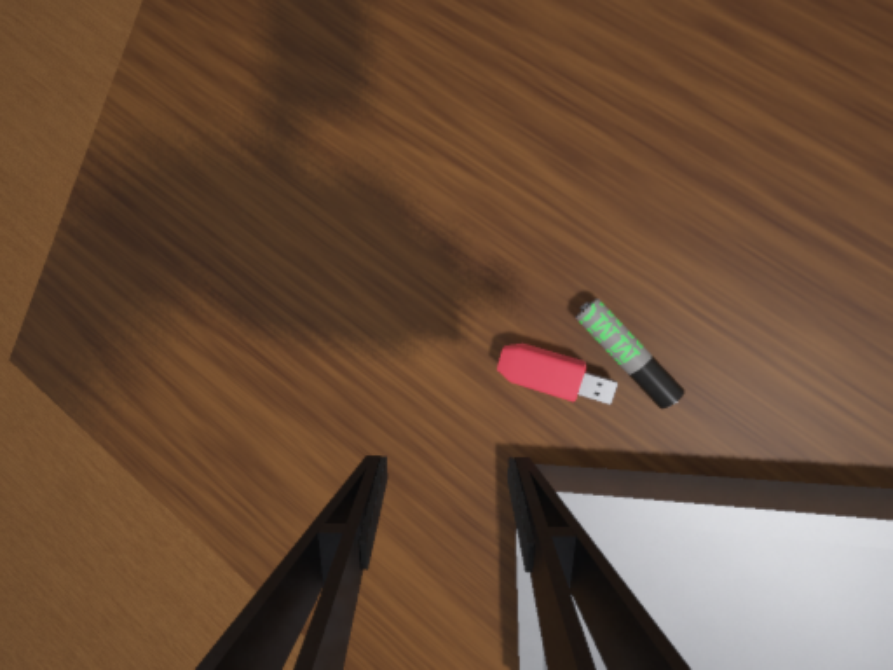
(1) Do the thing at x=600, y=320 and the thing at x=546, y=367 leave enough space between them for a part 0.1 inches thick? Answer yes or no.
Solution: Yes.
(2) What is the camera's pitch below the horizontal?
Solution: 73 deg.
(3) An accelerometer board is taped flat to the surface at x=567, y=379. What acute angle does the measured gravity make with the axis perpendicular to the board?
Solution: 0 deg.
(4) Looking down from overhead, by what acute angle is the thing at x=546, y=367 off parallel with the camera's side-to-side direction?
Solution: 14 deg.
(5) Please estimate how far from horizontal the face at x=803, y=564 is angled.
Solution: 0 deg.
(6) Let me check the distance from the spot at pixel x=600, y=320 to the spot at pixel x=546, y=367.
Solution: 1.0 inches.
